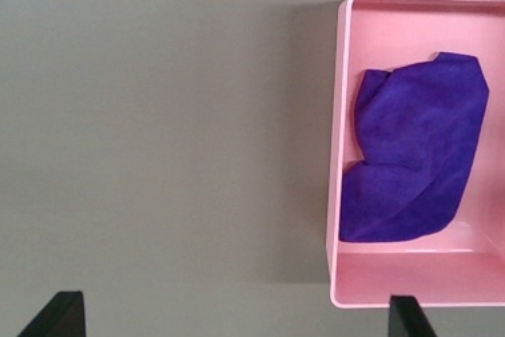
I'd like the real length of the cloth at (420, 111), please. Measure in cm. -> Roughly 21.0cm.
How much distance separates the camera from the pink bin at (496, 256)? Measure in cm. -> 62.9cm or so.
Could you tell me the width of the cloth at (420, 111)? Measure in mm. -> 136mm wide.
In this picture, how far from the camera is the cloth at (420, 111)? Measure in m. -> 0.565m or so.
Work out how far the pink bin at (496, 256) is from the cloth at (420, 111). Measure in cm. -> Roughly 21.8cm.
